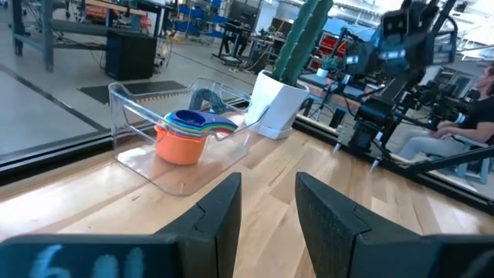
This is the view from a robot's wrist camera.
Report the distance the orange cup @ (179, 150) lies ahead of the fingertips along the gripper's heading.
26 centimeters
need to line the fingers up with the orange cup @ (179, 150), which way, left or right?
left
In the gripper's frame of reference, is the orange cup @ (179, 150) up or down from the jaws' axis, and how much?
down 9 centimeters
